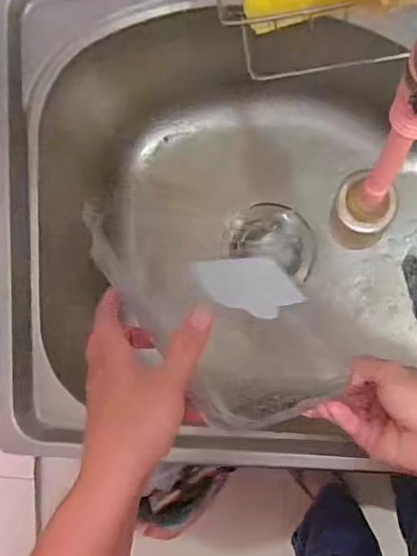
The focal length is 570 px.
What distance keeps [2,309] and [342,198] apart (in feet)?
1.069

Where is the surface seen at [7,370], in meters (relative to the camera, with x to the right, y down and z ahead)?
(-0.179, 0.088, 0.538)

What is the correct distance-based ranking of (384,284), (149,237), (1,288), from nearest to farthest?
(1,288), (384,284), (149,237)

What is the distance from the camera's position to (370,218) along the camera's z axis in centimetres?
37.1

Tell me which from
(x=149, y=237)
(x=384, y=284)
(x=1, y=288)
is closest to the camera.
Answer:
(x=1, y=288)

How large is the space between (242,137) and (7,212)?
0.949ft

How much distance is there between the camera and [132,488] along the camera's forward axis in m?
0.327

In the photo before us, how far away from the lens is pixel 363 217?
14.78 inches

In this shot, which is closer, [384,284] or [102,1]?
[102,1]

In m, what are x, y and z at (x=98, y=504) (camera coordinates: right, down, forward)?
(-0.063, 0.131, 0.322)

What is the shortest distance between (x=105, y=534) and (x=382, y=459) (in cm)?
20.7

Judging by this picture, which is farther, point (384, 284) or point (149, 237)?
point (149, 237)

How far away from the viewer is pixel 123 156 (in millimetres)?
701

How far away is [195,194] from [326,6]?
0.380m

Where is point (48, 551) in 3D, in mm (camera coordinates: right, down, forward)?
(-91, 157, 318)

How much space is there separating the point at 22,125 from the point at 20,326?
0.184 metres

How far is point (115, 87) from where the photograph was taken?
0.665 meters

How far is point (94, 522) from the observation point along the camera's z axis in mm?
318

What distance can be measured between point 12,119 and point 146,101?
0.532ft

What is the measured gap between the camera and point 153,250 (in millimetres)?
735

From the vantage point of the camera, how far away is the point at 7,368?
1.768 feet

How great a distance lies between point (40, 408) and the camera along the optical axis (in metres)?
0.551
